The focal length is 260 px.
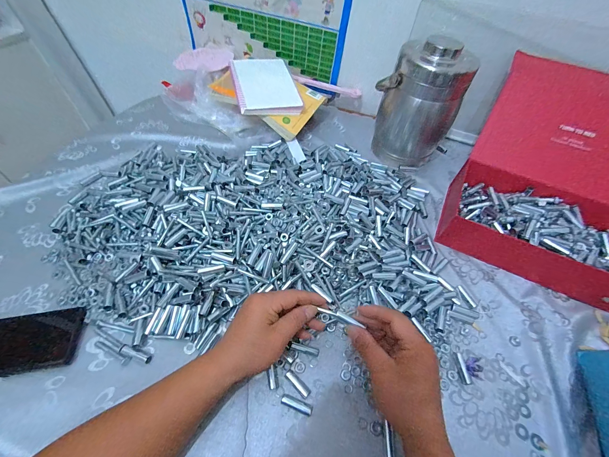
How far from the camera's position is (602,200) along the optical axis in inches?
18.98

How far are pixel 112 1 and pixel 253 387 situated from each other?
4.023 ft

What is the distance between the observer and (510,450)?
316mm

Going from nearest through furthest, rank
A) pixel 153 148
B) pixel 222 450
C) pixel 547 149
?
pixel 222 450 < pixel 547 149 < pixel 153 148

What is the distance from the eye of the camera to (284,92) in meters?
0.636

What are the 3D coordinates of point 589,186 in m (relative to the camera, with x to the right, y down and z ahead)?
(0.531, -0.079, 0.487)

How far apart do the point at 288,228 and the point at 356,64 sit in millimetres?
529

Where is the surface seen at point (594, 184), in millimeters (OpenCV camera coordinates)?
(536, -82, 484)

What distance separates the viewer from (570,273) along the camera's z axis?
0.462 meters

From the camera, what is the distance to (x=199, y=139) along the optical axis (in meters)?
0.630

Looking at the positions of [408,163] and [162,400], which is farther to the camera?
[408,163]

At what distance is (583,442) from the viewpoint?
325mm

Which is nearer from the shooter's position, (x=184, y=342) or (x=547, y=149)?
(x=184, y=342)

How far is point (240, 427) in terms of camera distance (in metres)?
0.310

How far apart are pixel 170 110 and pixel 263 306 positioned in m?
0.620

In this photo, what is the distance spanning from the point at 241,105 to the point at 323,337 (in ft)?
1.696

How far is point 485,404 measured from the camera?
343mm

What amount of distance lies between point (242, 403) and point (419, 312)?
0.277 meters

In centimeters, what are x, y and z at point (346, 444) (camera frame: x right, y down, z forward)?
(4.9, 25.5, 30.9)

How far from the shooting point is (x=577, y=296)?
459mm

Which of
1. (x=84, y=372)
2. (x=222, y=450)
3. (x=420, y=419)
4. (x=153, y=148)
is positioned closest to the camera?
(x=420, y=419)

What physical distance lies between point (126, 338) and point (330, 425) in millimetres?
291
